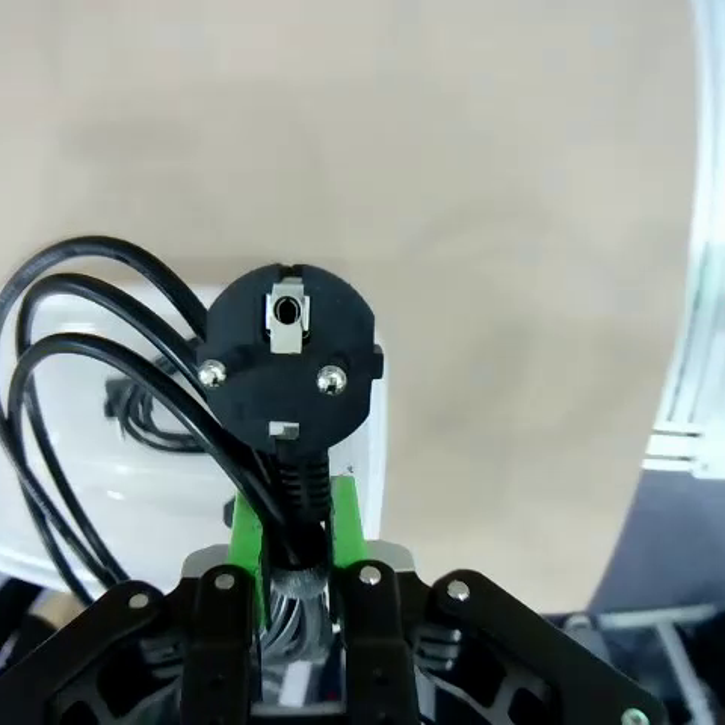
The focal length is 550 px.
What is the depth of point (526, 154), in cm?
31.0
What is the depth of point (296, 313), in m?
0.105
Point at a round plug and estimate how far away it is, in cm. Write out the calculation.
Location: (290, 354)
Edge pixels: (204, 395), (347, 436)
Size in pixels = sqrt((347 - 204)**2 + (436 - 395)**2) = 149 px
Real size ~ 3.0 cm
Distance from the camera = focal length * real size / size in pixels = 550 * 3.0 / 149 = 11.1 cm
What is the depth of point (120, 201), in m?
0.366
